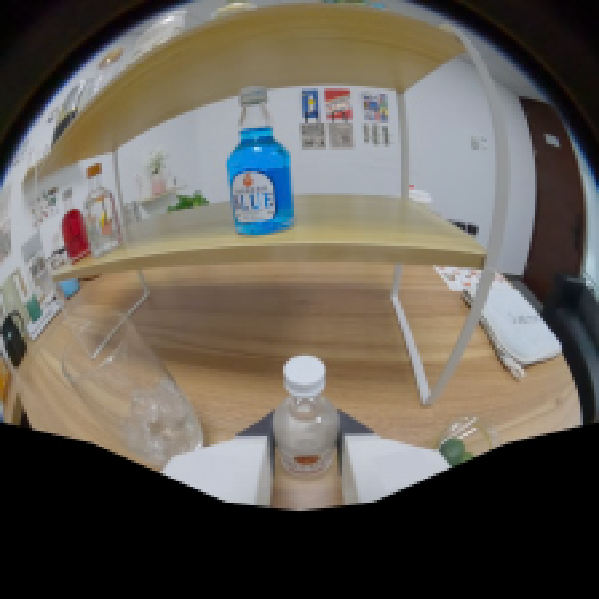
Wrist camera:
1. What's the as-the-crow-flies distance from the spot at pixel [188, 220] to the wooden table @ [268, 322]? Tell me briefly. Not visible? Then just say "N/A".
Between the spot at pixel [188, 220] and the wooden table @ [268, 322], the distance is 173 millimetres.
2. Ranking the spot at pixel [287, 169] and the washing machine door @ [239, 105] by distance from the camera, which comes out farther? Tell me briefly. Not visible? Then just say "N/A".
N/A
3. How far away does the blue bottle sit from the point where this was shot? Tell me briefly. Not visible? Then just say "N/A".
The blue bottle lies at roughly 112 millimetres from the camera.
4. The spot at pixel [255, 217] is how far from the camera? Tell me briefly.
In this image, the depth of the spot at pixel [255, 217] is roughly 127 millimetres.
